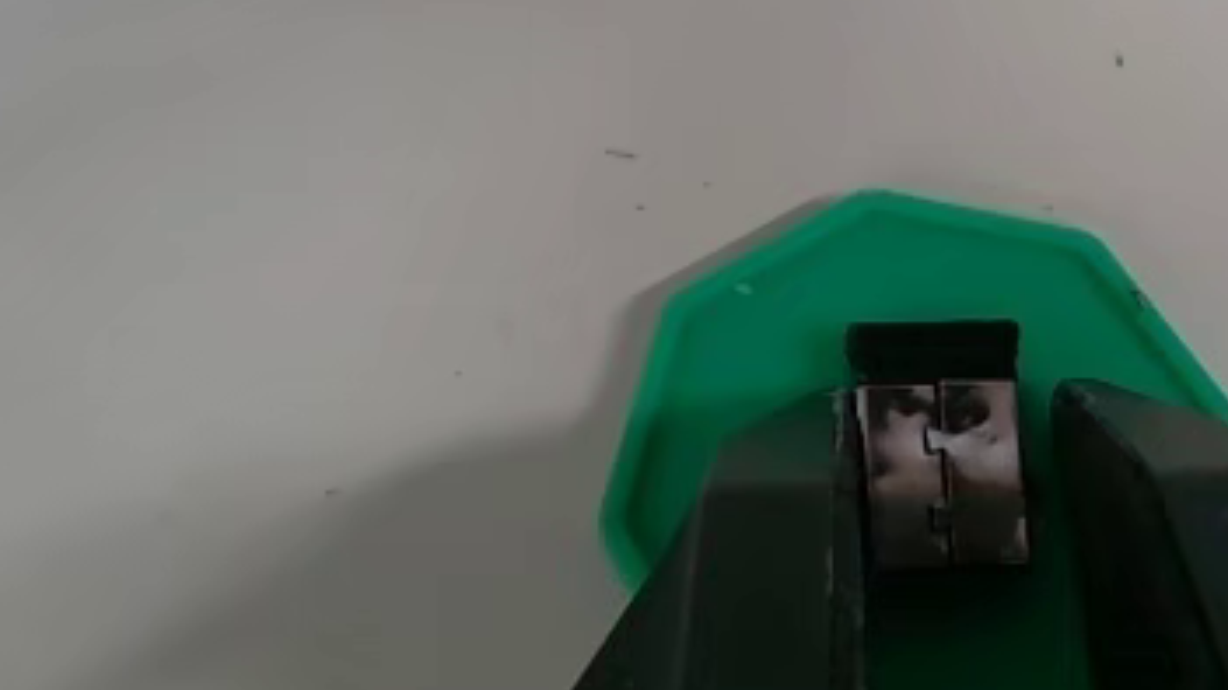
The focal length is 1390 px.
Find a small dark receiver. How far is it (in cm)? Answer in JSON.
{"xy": [932, 404], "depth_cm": 10.1}
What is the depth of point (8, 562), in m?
0.103
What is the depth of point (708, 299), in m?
0.108
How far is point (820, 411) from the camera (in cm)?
9.4
